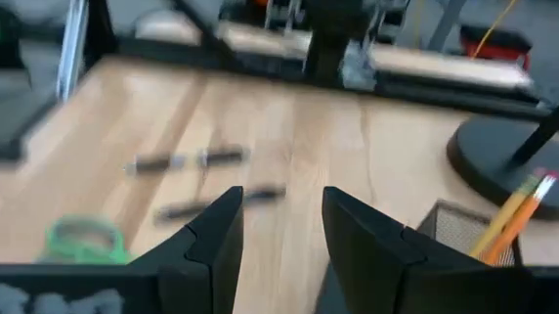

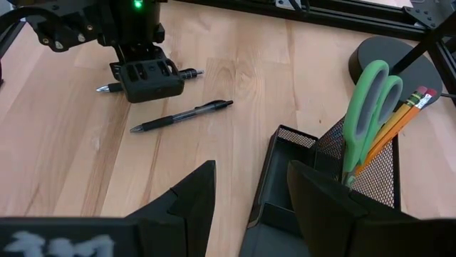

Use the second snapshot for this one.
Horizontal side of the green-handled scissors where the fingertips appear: left
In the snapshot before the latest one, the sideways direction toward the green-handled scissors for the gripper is left.
